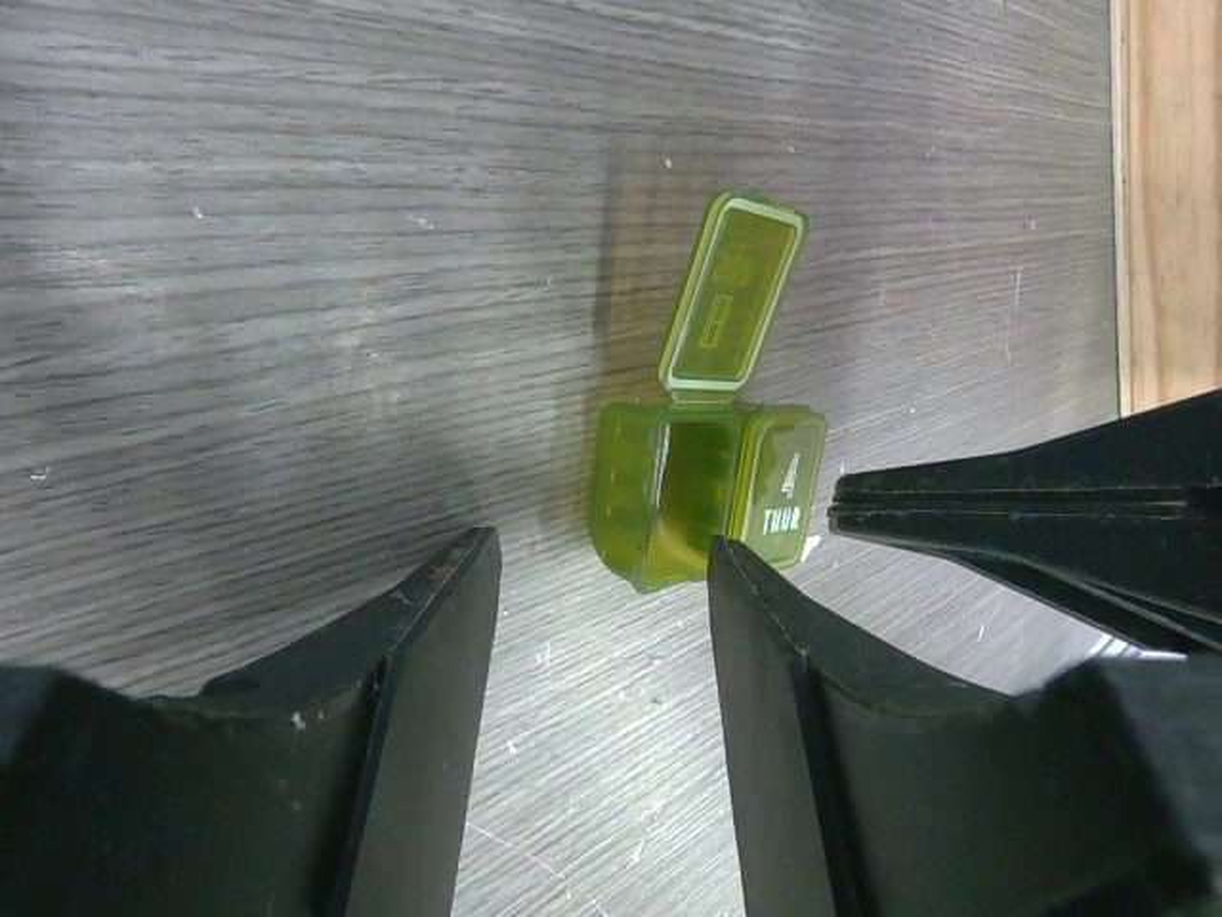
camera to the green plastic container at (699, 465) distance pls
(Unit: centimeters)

16.7 cm

